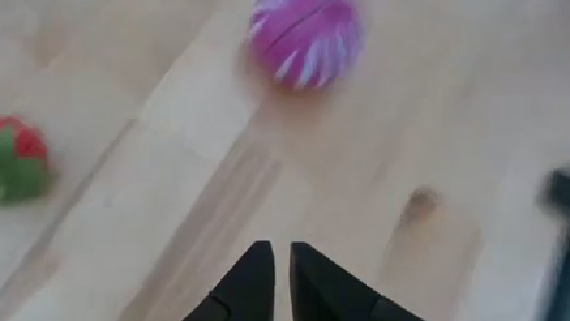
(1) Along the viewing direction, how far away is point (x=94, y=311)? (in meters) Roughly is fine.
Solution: Roughly 0.17 meters
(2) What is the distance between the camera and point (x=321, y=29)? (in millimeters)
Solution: Roughly 197 millimeters
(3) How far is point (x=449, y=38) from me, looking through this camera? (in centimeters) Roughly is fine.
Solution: Roughly 28 centimeters
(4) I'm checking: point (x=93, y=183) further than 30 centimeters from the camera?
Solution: No
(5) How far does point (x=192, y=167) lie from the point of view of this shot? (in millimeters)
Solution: Roughly 199 millimeters
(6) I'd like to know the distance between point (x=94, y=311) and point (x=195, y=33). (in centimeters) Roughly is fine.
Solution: Roughly 15 centimeters
